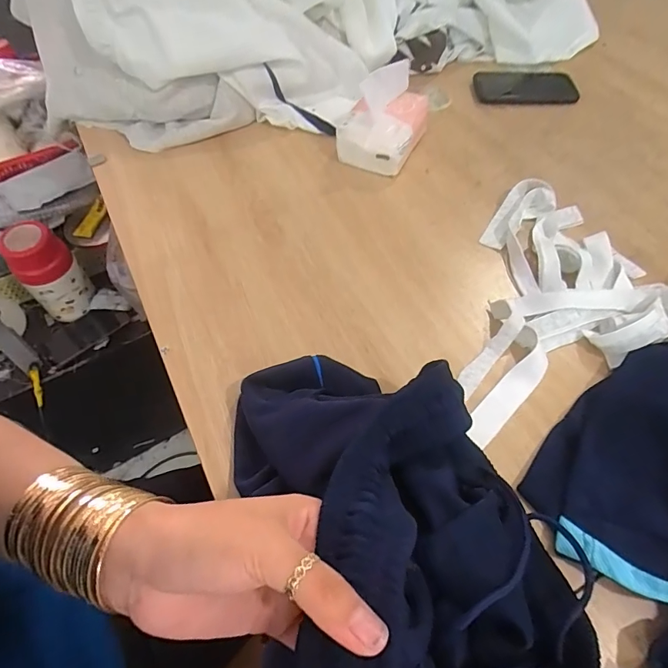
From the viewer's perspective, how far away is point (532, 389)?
16.00 inches

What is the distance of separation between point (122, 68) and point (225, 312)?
402mm

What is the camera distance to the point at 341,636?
166mm

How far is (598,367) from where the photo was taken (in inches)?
16.71

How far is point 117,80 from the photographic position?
612mm

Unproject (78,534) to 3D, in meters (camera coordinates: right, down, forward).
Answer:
(-0.120, 0.094, 0.207)

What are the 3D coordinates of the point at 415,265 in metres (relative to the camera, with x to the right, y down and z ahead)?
(0.092, -0.076, 0.492)

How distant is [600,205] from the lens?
545mm

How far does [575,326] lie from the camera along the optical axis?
44.1 cm

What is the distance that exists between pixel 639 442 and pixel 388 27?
660 mm

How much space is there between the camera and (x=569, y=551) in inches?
12.84

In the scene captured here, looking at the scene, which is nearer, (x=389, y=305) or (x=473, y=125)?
(x=389, y=305)

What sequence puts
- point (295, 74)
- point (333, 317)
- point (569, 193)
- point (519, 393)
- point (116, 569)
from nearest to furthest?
point (116, 569) < point (519, 393) < point (333, 317) < point (569, 193) < point (295, 74)

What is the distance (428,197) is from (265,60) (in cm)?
28.7

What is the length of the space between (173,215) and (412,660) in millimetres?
524

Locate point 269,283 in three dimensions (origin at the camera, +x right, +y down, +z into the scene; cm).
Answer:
(-7.1, -5.5, 48.5)

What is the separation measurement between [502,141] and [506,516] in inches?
20.81

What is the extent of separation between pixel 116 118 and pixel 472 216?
53.8 centimetres

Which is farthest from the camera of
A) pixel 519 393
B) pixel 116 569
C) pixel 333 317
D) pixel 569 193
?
pixel 569 193

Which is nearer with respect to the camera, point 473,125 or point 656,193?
point 656,193

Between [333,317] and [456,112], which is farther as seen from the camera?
[456,112]

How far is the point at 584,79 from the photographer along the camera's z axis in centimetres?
69.6

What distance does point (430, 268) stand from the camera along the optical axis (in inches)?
19.40
